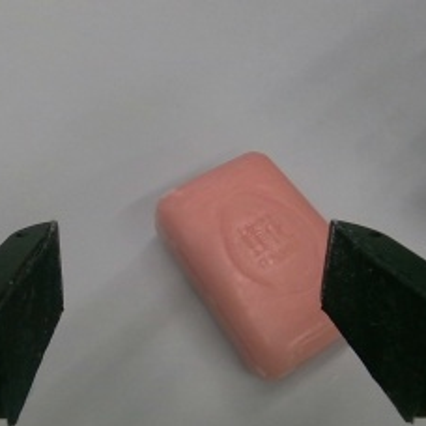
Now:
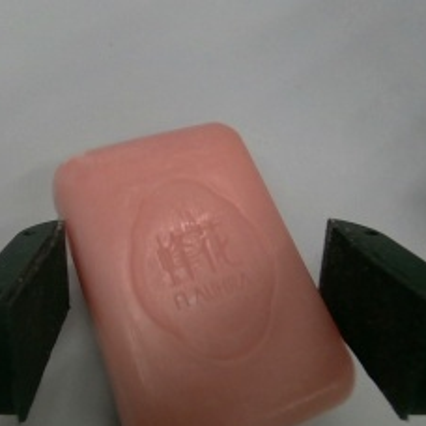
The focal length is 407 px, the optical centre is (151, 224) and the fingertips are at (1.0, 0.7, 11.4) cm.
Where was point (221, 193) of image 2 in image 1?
[269, 196]
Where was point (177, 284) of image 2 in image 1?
[259, 255]
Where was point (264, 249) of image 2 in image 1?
[305, 224]
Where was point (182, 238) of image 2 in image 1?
[253, 227]
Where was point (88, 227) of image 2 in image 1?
[192, 233]
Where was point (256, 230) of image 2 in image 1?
[298, 213]
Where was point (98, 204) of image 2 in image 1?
[196, 215]
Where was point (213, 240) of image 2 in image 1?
[273, 224]
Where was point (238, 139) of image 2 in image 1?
[269, 160]
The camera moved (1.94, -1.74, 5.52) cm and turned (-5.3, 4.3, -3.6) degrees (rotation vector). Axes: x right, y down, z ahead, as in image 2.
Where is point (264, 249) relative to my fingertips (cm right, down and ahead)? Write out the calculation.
Same point in image 1: (305, 224)
Lens distortion: small
With the camera's turn undone = (305, 224) rotated by (5.3, -4.3, 3.6) degrees = (272, 195)
Disparity in y = 195 − 249 = -54 px
Pixels from centre = 195 − 224 = -29 px
Depth = (focal length × move down − pixels from centre × move ahead) ÷ disparity = (407 × (-1.74) − (-29) × 5.52) ÷ (-54) = (-708.18 − (-160.08)) ÷ (-54) = -548.1 ÷ (-54) = 10.2 cm
Right of the camera = (x − centre x) × depth ÷ focal length = (264 − 151) × 10.2 ÷ 407 = 2.8 cm
Down from the camera = (y − centre y) × depth ÷ focal length = (249 − 224) × 10.2 ÷ 407 = 0.6 cm
From the fingertips = (right, down, depth) − fingertips = (2.8, 0.6, 10.2) − (1.0, 0.7, 11.4) = (1.8, -0.1, -1.2) cm
Would closing now pinch that exact spot? yes
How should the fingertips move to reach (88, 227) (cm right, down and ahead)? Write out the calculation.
Same point in image 1: (192, 233)
Lens distortion: small
With the camera's turn undone = (192, 233) rotated by (5.3, -4.3, 3.6) degrees = (162, 197)
Disparity in x = 162 − 88 = 74 px
Pixels from centre = 162 − 151 = 11 px
Depth = (focal length × move right − pixels from centre × move ahead) ÷ disparity = (407 × 1.94 − 11 × 5.52) ÷ 74 = (789.58 − 60.72) ÷ 74 = 728.86 ÷ 74 = 9.8 cm
Right of the camera = (x − centre x) × depth ÷ focal length = (88 − 151) × 9.8 ÷ 407 = -1.5 cm
Down from the camera = (y − centre y) × depth ÷ focal length = (227 − 224) × 9.8 ÷ 407 = 0.1 cm
From the fingertips = (right, down, depth) − fingertips = (-1.5, 0.1, 9.8) − (1.0, 0.7, 11.4) = (-2.5, -0.6, -1.6) cm
Would closing now pinch that exact spot? maybe
